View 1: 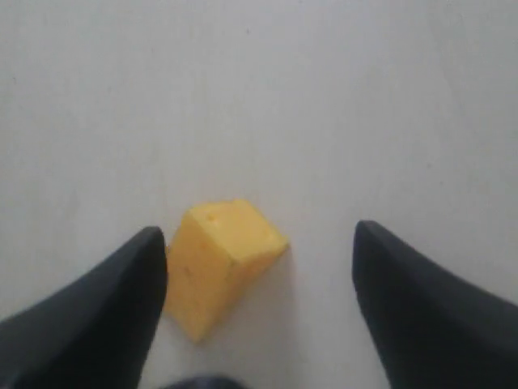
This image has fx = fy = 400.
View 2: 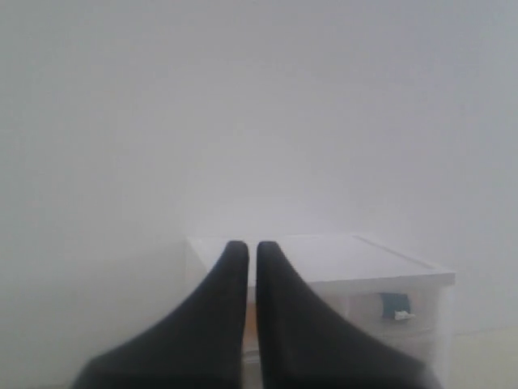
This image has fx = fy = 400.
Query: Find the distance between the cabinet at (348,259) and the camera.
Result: 23.7 inches
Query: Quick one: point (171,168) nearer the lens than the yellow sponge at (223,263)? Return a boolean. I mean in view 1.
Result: false
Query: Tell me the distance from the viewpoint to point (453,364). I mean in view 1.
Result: 2.4 inches
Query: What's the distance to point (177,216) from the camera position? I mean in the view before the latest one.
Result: 8.7 inches
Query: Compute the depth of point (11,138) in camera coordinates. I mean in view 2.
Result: 23.5 inches
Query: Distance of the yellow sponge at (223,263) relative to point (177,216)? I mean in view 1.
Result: 2.9 inches
